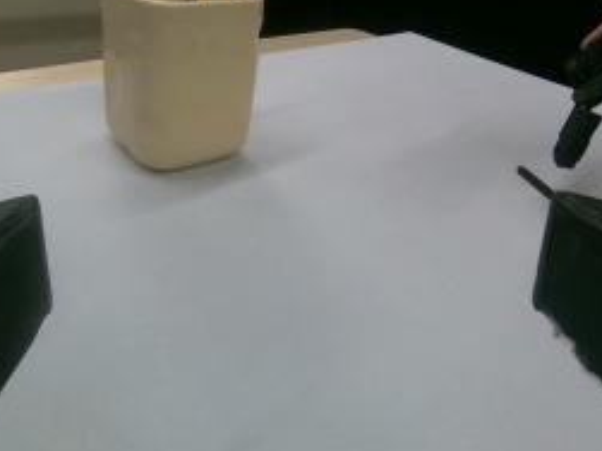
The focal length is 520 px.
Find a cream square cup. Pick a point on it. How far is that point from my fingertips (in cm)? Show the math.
Where the fingertips would meet: pixel (288, 209), depth ≈ 11.2 cm
Cream square cup: pixel (178, 41), depth ≈ 28.5 cm
Ahead = object depth - fingertip depth = 28.5 - 11.2 = 17.3 cm
Right of the fingertips ≈ -4.4 cm
Down from the fingertips ≈ -8.2 cm
Straight-line distance = √(ahead² + right² + down²) = √(17.3² + (-4.4)² + (-8.2)²) = 19.6 cm
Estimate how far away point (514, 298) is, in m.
0.264
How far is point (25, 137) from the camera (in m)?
0.356
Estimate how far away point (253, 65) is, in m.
0.326
